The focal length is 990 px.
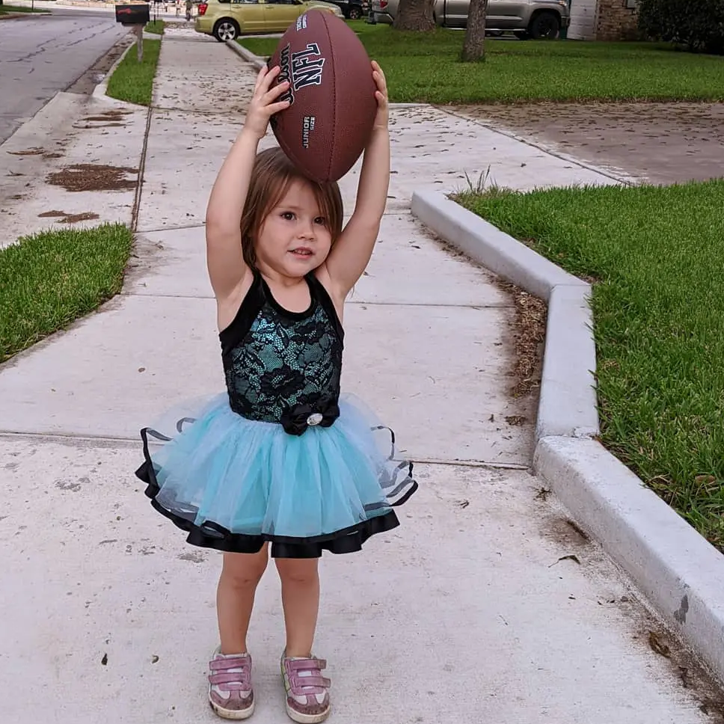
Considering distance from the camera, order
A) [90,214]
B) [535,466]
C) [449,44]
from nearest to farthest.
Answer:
[535,466], [90,214], [449,44]

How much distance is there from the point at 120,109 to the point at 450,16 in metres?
19.3

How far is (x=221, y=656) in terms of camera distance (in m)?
2.32

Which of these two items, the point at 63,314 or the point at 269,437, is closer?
the point at 269,437

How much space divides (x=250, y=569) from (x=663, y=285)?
3.31 metres

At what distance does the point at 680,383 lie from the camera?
376 centimetres

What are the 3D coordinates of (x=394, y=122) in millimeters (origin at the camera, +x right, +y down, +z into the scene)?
(400, -2945, 12163)

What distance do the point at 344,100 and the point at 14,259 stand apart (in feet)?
13.1

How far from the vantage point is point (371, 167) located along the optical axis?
2267 millimetres

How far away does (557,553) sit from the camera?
9.70 feet

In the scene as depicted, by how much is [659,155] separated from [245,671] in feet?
28.2

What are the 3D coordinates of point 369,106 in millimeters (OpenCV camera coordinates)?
(17, -559, 2166)

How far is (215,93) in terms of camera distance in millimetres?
15348

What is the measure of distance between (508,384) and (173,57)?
2090 cm

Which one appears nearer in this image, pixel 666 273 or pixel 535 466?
pixel 535 466

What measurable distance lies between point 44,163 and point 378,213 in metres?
7.92

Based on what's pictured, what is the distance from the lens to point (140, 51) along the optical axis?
2083 centimetres

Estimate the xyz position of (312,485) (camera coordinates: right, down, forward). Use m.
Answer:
(-0.10, 0.26, 2.06)

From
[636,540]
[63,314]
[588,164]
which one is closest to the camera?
[636,540]

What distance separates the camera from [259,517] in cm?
207

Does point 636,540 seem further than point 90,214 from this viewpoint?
No

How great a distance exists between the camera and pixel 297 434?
211 centimetres

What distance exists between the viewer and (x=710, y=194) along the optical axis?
728cm
